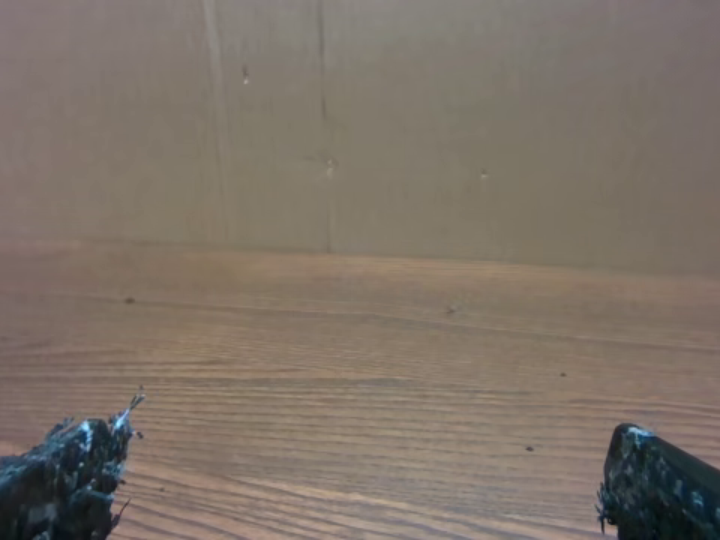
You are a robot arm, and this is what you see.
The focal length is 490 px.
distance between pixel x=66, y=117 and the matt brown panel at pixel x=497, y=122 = 0.57 m.
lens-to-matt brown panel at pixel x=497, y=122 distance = 0.55 m.
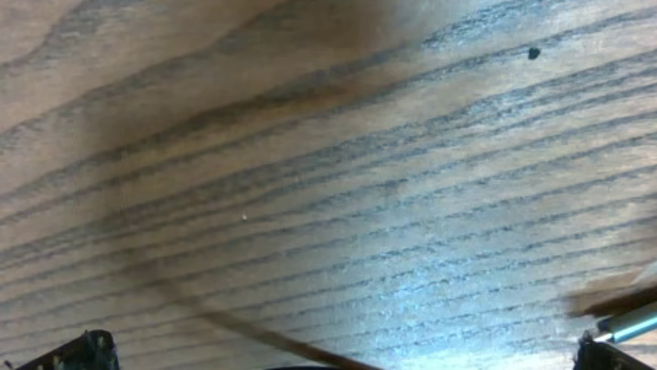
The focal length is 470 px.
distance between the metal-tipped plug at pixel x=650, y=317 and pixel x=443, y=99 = 0.09 m.
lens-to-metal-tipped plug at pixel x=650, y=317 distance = 0.13 m.
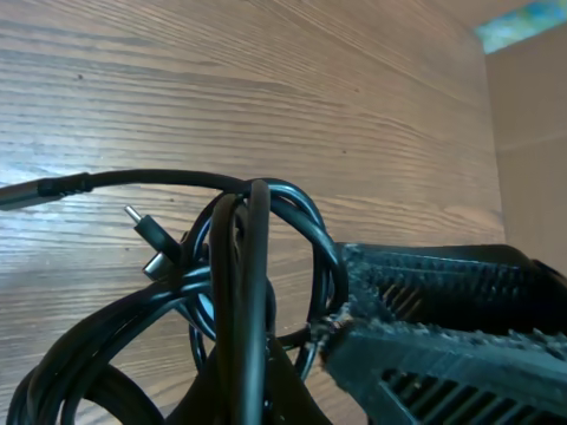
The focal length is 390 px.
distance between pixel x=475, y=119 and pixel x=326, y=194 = 0.49 m.
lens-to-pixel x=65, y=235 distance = 0.26 m.
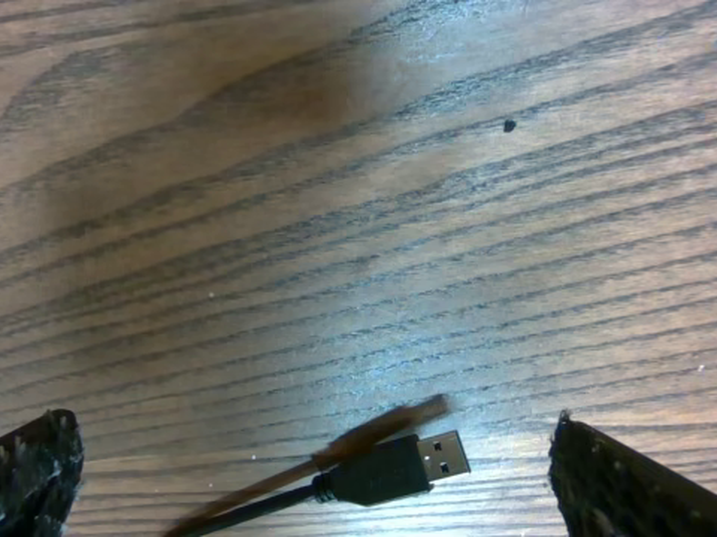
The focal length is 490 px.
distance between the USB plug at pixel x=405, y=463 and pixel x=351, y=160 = 0.09 m.
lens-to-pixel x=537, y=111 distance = 0.12 m.
